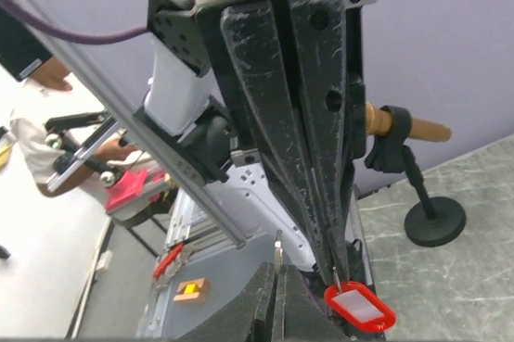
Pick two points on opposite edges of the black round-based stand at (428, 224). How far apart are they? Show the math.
Actual size ≈ 10.8 cm
Endpoints: (406, 234), (463, 210)
Size in the image = sqrt((463 - 406)^2 + (234 - 210)^2) = 62 px
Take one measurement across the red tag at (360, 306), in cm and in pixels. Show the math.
Actual size ≈ 1.8 cm
Endpoints: (349, 321), (371, 292)
Size in the image = sqrt((371 - 349)^2 + (321 - 292)^2) = 36 px
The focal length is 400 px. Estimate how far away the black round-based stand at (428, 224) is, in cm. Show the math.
Distance = focal length * actual size / size in the image = 400 * 10.8 / 62 = 69.7 cm
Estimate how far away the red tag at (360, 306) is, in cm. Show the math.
Distance = focal length * actual size / size in the image = 400 * 1.8 / 36 = 20.0 cm
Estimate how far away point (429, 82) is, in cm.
74.8
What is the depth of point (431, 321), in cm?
62.3
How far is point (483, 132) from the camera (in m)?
0.821
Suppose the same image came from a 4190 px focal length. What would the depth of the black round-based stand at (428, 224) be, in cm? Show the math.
Distance = focal length * actual size / size in the image = 4190 * 10.8 / 62 = 729.9 cm
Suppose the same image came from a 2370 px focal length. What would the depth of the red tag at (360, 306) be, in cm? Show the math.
Distance = focal length * actual size / size in the image = 2370 * 1.8 / 36 = 118.5 cm
